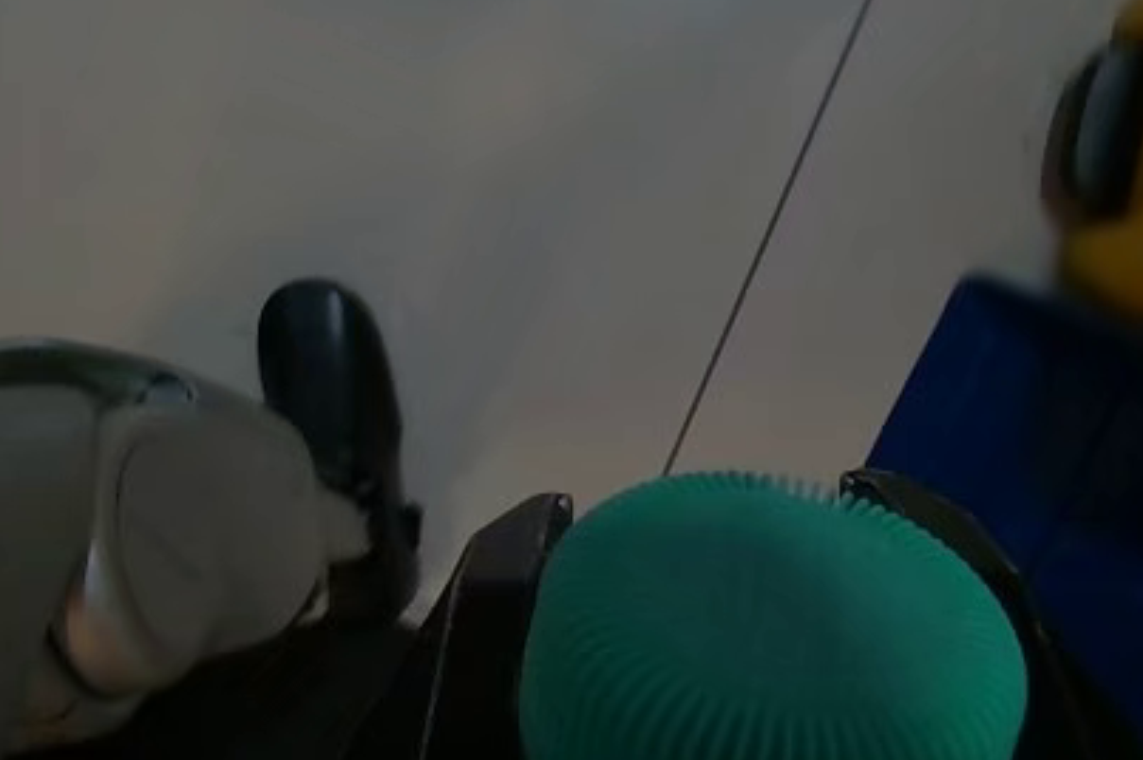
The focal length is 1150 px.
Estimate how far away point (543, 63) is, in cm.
64.6
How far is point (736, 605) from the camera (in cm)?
6.8
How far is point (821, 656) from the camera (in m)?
0.07
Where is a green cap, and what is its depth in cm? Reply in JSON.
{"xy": [772, 704], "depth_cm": 6.2}
